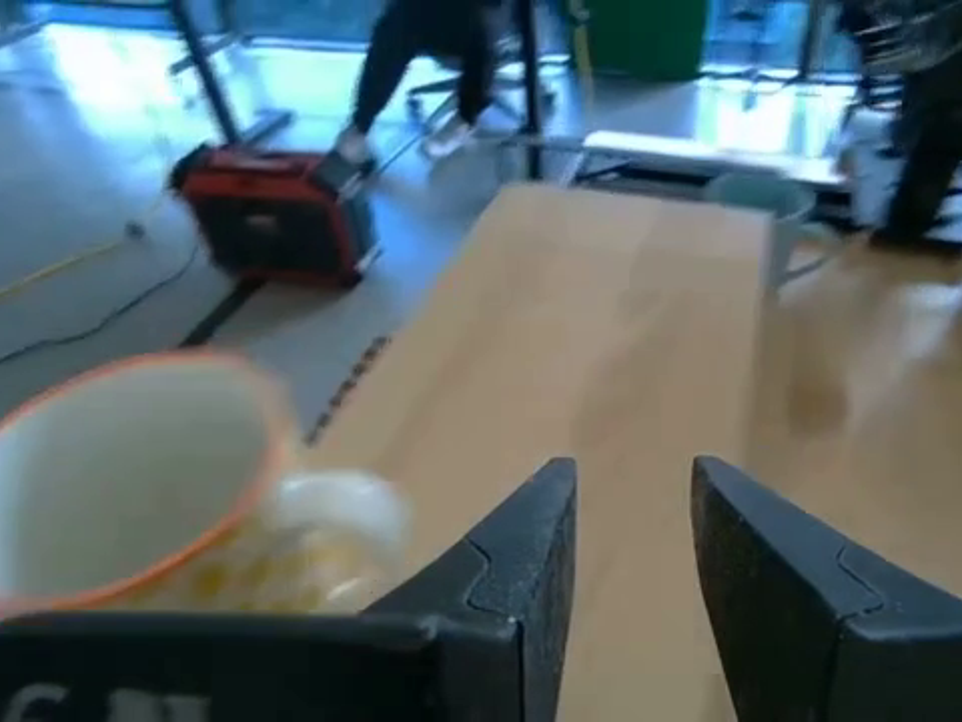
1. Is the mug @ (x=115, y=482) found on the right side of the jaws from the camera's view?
no
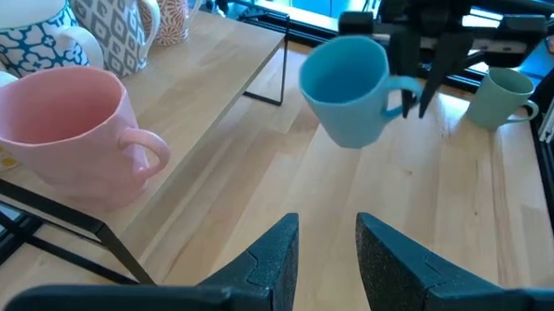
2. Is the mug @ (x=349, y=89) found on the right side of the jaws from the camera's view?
yes
